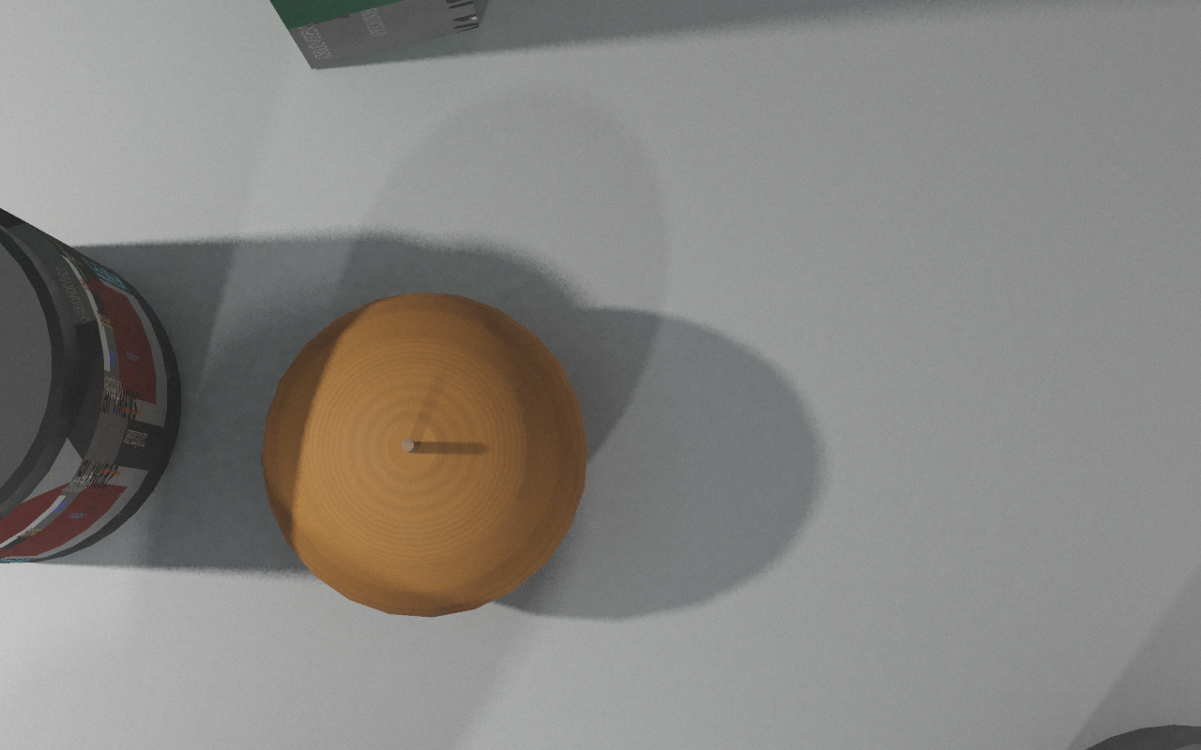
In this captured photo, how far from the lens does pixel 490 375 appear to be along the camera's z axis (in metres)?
0.420

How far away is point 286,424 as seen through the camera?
0.425 m

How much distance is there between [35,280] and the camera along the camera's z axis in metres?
0.383

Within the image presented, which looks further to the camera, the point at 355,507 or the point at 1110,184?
the point at 1110,184

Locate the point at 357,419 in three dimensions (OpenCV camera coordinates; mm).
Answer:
(-50, 9, 416)

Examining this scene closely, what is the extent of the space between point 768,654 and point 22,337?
191 mm

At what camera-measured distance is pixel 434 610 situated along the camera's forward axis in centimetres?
43.3

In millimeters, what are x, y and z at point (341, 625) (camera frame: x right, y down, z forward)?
(-61, 59, 476)

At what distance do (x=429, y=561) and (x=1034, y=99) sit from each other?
0.188 meters

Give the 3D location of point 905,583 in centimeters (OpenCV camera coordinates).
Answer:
(7.2, 4.9, 47.7)

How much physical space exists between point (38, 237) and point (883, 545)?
0.676ft

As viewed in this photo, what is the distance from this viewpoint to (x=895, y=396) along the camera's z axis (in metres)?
0.481

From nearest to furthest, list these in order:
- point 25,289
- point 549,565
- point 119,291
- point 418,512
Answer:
point 25,289 → point 418,512 → point 119,291 → point 549,565

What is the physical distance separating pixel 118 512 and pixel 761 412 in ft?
0.496

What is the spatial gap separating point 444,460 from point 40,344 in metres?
0.084

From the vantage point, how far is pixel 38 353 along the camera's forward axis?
38.1 cm

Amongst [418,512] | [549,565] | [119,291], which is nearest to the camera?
[418,512]

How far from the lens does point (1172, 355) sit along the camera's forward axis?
0.481 metres

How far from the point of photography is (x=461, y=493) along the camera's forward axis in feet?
1.360

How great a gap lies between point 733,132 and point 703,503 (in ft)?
0.295

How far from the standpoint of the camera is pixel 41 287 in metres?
0.383

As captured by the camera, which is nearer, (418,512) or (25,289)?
(25,289)
